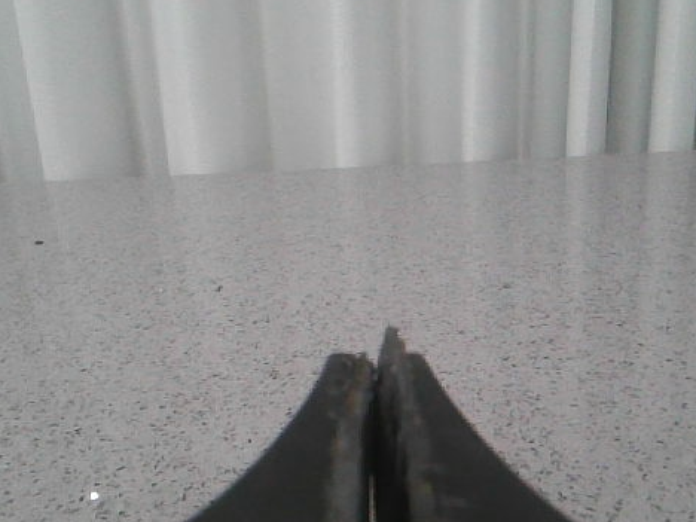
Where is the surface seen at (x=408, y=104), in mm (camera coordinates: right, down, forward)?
(62, -161, 745)

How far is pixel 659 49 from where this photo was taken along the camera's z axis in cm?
71.9

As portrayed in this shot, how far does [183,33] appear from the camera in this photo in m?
0.701

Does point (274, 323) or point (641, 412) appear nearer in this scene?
point (641, 412)

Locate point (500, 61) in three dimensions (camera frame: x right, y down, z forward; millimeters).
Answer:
(153, -199, 720)

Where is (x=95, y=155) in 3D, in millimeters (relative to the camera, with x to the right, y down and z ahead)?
(-258, -109, 761)

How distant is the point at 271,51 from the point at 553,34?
0.926 ft

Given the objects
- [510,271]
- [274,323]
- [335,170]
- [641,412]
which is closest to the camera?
[641,412]

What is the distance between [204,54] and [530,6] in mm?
324

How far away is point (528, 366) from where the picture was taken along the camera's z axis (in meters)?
0.341

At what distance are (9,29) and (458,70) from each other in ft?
1.439

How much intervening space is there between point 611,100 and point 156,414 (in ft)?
1.973

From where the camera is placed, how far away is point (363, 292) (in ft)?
1.431

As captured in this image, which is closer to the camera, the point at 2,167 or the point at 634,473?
the point at 634,473

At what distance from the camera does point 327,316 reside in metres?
0.408

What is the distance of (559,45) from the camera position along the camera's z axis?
719mm

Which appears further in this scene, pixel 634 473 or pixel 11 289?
pixel 11 289

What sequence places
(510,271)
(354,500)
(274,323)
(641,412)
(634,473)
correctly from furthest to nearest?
1. (510,271)
2. (274,323)
3. (641,412)
4. (634,473)
5. (354,500)

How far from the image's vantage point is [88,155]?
0.759 meters

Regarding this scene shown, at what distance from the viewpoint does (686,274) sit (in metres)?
0.433

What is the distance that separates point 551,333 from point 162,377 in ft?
0.634

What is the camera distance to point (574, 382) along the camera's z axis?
1.068 ft

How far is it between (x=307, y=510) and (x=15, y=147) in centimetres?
78.7
